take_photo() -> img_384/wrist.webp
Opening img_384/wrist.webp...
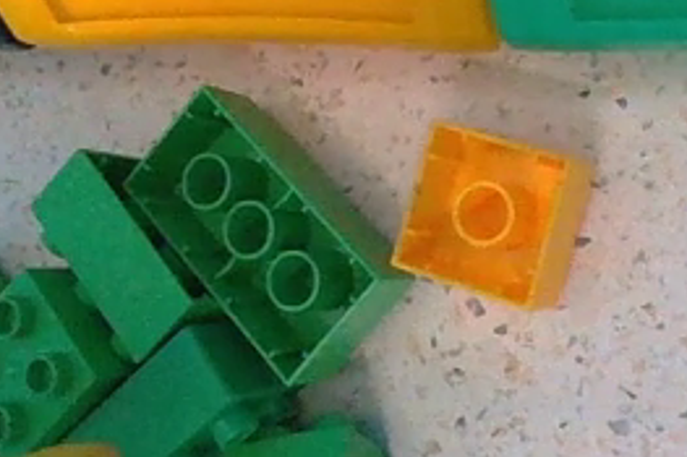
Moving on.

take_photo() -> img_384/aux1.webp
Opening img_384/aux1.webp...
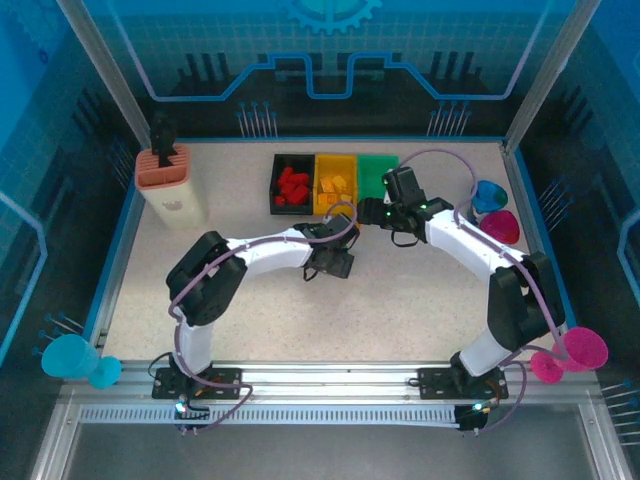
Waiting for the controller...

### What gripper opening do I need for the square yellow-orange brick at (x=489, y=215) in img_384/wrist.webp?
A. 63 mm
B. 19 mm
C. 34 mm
C.

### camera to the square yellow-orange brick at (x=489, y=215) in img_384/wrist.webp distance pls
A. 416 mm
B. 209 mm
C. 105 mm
B.

